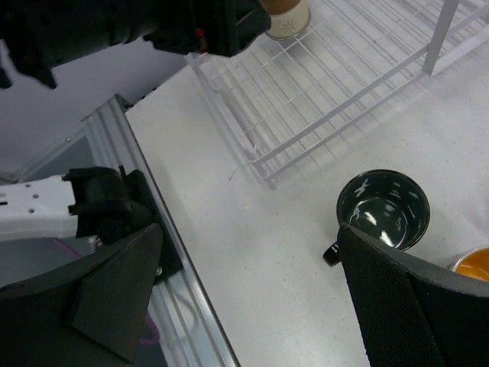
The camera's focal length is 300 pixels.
If the dish rack @ (293, 97) is your reference, is the tan cup @ (289, 14) up or down in this image?
=> Up.
In this photo, is the dark grey mug @ (383, 202) on the right or the left side of the gripper?
=> Right.
In image terms, is the needed movement of the dish rack @ (293, 97) to the left or to the right to align it with the gripper?
=> Left.
Compared with the dark grey mug @ (383, 202), is the tan cup @ (289, 14) further right or left in the photo?
=> Left.
Compared to the tan cup @ (289, 14), is the dark grey mug @ (383, 202) down or up on screen?
=> Down.
